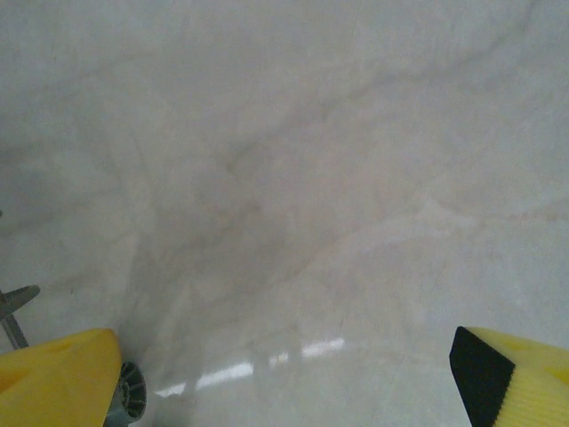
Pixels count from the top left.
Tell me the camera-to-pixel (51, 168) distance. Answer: 6.0 inches
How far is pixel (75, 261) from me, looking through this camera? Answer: 6.3 inches
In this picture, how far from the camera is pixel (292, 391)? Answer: 7.1 inches
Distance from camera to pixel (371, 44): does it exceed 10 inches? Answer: nope
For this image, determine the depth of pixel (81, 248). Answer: 6.2 inches
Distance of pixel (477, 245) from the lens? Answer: 7.1 inches
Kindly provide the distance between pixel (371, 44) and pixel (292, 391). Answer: 6.9 inches
